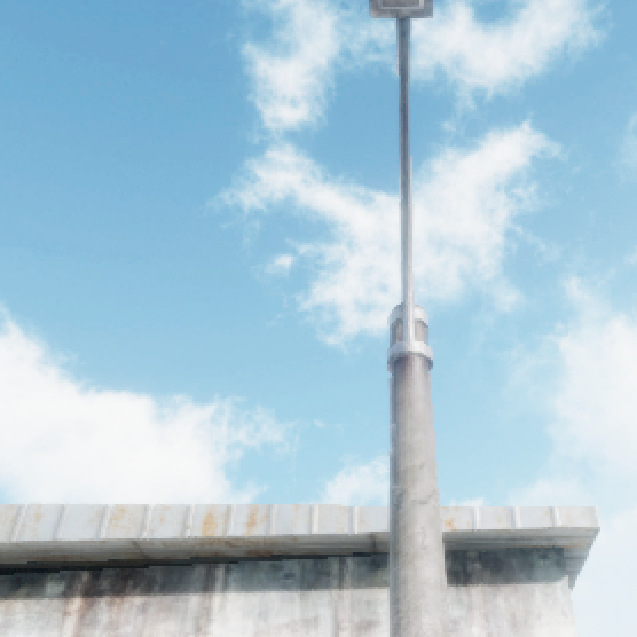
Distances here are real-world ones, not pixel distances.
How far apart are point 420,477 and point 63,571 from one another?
8.18m

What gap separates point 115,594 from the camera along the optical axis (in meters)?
10.4

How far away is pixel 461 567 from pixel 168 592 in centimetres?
392

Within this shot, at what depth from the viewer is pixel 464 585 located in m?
9.78

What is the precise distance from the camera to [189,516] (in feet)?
33.8

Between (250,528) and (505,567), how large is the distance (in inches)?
138

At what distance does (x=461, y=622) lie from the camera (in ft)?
31.1

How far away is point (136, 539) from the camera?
10.2m

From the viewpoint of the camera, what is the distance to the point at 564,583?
9.59 m

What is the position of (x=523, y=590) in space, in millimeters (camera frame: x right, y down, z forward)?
(2864, 3757, 9614)

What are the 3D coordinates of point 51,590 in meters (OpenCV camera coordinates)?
(-3.33, 3.64, 10.57)

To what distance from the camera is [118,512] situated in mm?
10480

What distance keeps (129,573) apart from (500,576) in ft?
16.5

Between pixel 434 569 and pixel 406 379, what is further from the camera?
pixel 406 379

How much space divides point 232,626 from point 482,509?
11.7 ft

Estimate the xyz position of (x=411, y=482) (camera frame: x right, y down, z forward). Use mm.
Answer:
(542, 909, 3941)

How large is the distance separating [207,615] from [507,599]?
156 inches

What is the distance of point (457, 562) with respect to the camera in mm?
9996

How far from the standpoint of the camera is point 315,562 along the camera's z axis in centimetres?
1029
